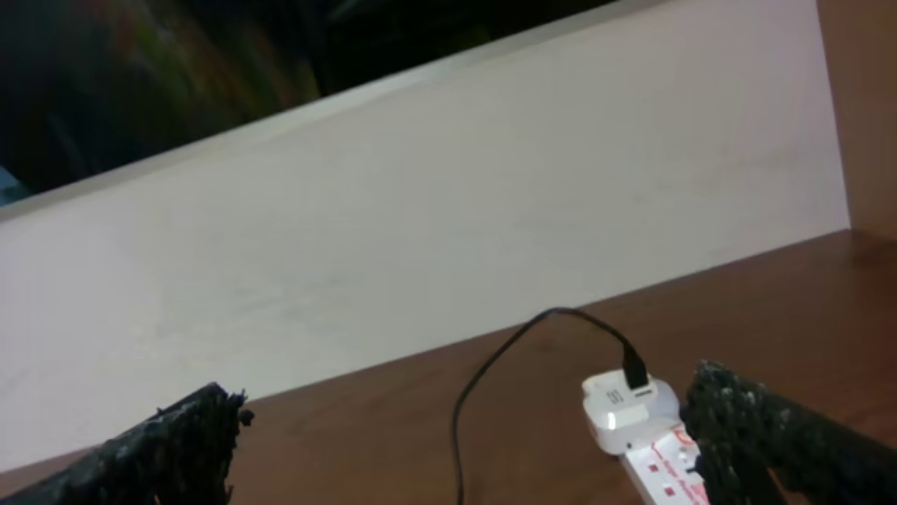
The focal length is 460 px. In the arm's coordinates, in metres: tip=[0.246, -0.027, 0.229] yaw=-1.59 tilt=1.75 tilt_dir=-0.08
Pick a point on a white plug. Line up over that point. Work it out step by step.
White plug: pixel (631, 414)
Spot straight below the gripper: below the picture
Gap right in the picture ≈ 0.093 m
Gap up in the picture ≈ 0.214 m
Picture right, in the arm's axes = (cos(yaw), sin(yaw)) = (cos(-1.59), sin(-1.59)) = (-0.019, -1.000)
Picture up, in the arm's axes = (-sin(yaw), cos(yaw)) = (1.000, -0.019)
Move = gap right × picture right + gap up × picture up = 0.093 × (-0.019, -1.000) + 0.214 × (1.000, -0.019) = (0.212, -0.097) m
Goal = tip + move = (0.246, -0.027) + (0.212, -0.097) = (0.458, -0.124) m
Length of the move = √(0.212² + (-0.097)²) = 0.233 m
Lined up to begin with (within 0.02 m)? 0.233 ≥ 0.02, so no
